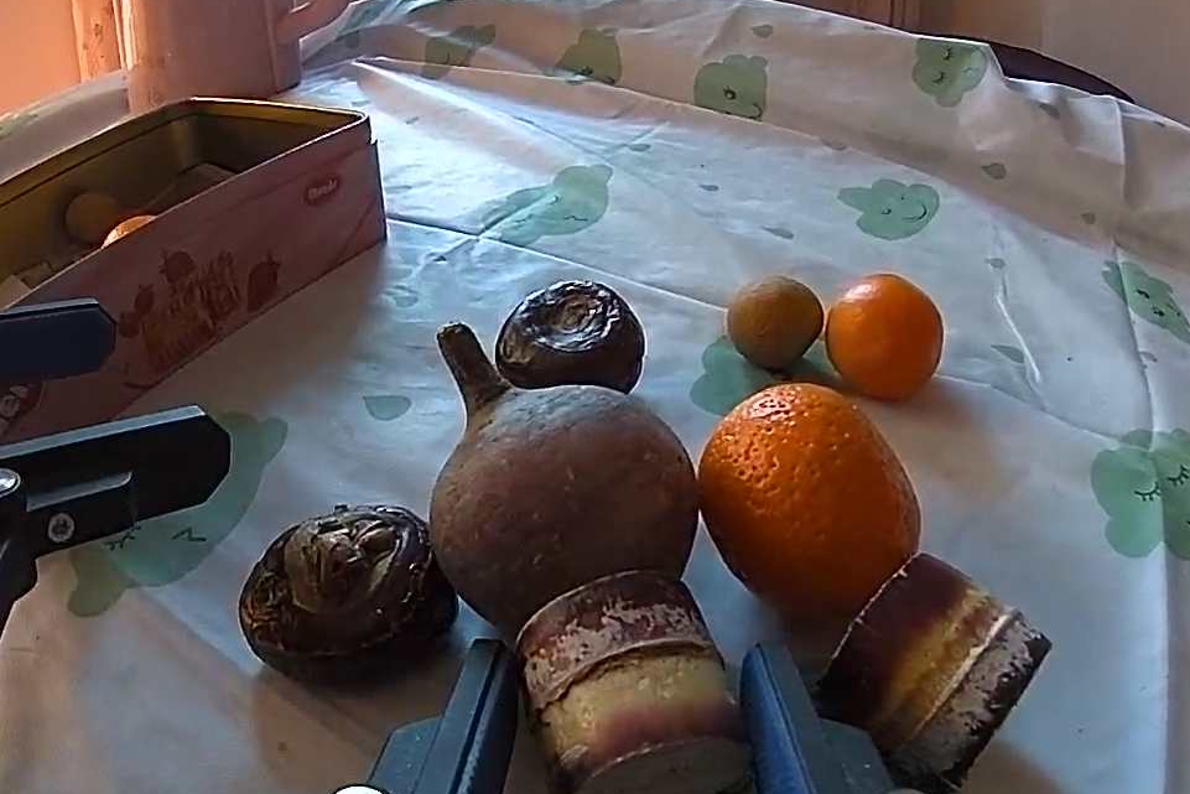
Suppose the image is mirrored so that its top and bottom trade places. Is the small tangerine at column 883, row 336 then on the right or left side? right
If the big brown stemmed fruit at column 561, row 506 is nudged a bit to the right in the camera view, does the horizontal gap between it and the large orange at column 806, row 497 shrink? yes
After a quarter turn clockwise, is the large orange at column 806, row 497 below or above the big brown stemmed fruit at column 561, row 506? below
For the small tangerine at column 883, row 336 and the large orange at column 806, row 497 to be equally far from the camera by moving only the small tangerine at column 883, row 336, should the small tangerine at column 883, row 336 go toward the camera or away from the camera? toward the camera
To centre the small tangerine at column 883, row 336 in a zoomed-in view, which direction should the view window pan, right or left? right
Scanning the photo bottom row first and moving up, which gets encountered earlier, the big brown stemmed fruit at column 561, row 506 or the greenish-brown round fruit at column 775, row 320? the big brown stemmed fruit
